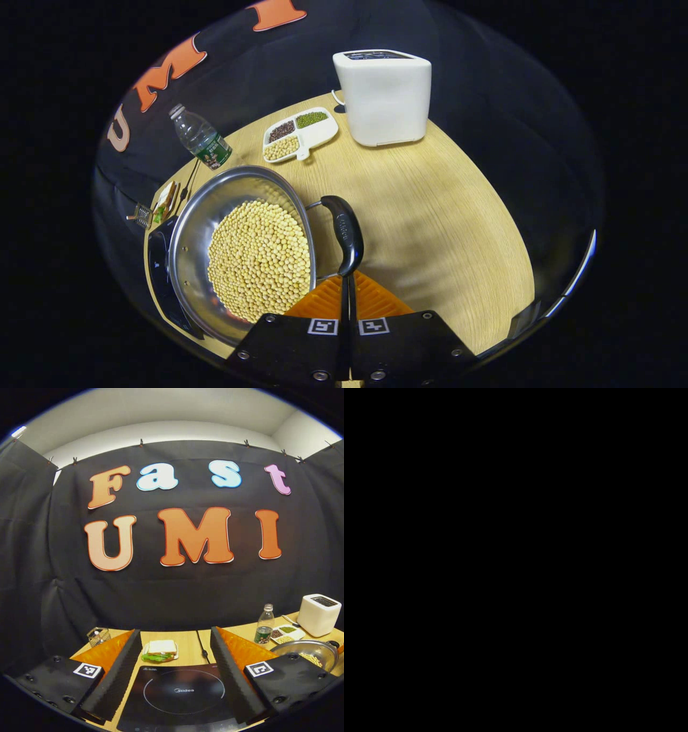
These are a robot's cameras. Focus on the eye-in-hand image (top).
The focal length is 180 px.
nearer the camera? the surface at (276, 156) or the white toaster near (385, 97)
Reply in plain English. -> The white toaster near (385, 97) is closer to the camera.
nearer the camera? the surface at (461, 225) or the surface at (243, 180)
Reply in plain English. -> The surface at (461, 225) is closer to the camera.
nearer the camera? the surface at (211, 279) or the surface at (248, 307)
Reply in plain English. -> The surface at (248, 307) is closer to the camera.
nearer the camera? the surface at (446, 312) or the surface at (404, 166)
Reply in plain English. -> The surface at (446, 312) is closer to the camera.
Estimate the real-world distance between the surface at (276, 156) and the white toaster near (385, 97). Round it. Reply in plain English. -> Roughly 18 centimeters.
